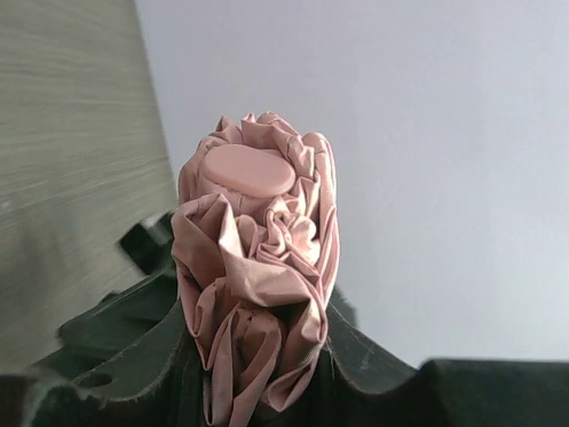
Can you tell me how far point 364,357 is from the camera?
83 millimetres

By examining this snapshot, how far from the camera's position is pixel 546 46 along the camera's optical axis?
66.6 centimetres

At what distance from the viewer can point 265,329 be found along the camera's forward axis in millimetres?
91

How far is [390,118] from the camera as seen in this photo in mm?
704

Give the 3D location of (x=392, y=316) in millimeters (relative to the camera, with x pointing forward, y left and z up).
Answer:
(767, -184, -177)

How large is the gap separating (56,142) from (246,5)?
15.75 inches

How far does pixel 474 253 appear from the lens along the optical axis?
2.401 feet

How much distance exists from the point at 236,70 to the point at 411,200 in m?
0.343

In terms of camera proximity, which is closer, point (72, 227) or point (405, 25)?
point (72, 227)

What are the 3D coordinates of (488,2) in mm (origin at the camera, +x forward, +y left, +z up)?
(661, -290, 300)

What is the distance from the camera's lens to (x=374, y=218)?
0.734 m

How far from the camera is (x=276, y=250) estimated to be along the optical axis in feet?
0.307

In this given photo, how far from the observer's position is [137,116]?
0.611m

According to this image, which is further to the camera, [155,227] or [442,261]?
[442,261]

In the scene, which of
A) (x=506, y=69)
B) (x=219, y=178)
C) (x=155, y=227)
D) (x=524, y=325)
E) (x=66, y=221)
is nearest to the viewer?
(x=219, y=178)

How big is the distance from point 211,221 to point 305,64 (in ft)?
2.120

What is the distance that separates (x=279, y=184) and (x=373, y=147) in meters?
0.634

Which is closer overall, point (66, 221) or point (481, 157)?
point (66, 221)

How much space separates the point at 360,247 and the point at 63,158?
0.478 metres

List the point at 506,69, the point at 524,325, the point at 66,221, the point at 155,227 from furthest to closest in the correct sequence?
the point at 524,325
the point at 506,69
the point at 66,221
the point at 155,227

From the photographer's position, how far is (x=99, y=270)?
17.97 inches

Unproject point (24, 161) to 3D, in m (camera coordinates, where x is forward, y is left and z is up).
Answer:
(0.372, 0.220, 0.044)
